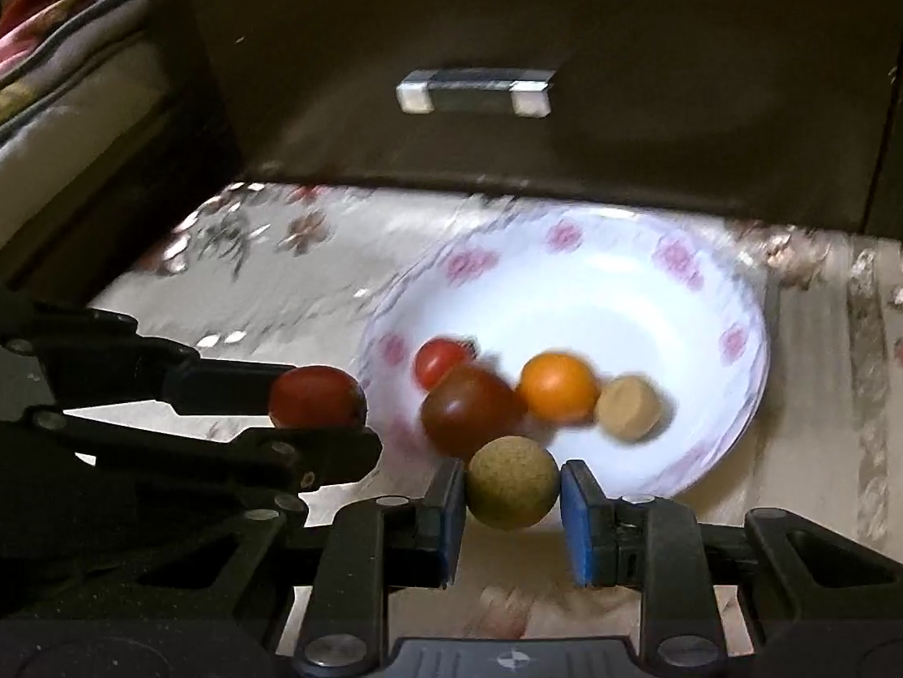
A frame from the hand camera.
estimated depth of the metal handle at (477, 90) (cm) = 30.9
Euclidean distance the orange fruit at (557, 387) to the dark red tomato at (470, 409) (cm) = 3.7
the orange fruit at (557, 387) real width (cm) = 3.3
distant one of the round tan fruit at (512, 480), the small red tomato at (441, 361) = small red tomato
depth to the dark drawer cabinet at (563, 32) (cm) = 28.5
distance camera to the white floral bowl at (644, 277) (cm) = 29.7
